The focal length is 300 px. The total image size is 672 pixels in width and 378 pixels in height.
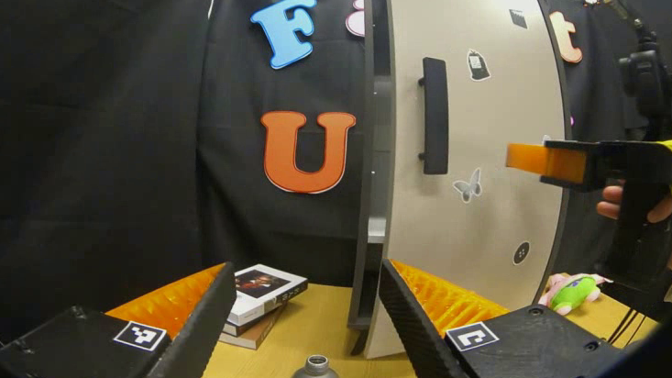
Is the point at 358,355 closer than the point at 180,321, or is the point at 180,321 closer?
the point at 180,321

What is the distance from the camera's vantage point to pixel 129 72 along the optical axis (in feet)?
2.103

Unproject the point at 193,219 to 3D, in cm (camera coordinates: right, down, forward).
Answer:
(-48.3, 13.8, 92.9)

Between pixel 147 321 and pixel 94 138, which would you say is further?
pixel 94 138

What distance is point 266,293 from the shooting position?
0.609m

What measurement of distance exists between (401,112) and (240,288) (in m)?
0.538

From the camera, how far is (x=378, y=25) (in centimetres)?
43.3

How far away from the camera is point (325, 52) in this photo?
0.900 meters

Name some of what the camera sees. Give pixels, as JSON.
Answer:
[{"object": "cabinet door", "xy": [475, 134]}]

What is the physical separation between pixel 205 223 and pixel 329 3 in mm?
1043

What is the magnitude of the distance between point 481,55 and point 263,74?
77.9 centimetres

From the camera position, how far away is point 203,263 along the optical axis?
38.93 inches

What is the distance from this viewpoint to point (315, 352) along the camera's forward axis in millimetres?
557

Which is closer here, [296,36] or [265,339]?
[265,339]

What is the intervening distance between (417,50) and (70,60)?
834mm

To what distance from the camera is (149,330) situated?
0.242 ft

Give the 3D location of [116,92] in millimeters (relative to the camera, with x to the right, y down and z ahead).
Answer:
(-627, -283, 624)

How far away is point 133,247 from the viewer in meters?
0.736
